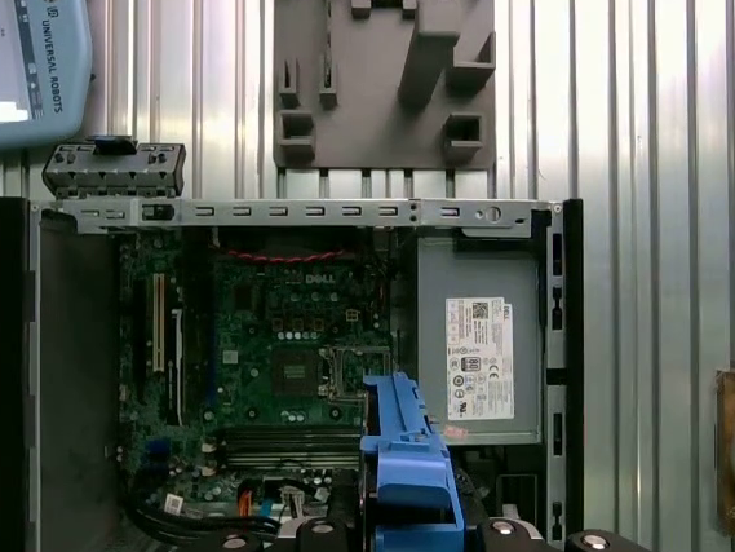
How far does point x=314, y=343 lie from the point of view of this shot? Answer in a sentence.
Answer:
It's 46.0 cm away.
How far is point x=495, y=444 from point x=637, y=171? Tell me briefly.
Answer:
Looks like 32.2 cm.
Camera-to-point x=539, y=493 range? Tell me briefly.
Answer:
Estimated at 31.9 cm.
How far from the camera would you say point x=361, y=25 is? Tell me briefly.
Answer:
Around 47.8 cm.
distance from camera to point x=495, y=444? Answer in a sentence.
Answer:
I'd estimate 32.1 cm.
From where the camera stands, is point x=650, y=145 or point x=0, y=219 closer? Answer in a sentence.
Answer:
The nearer one is point x=0, y=219.
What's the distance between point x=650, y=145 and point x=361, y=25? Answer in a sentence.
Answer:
It's about 30.0 cm.
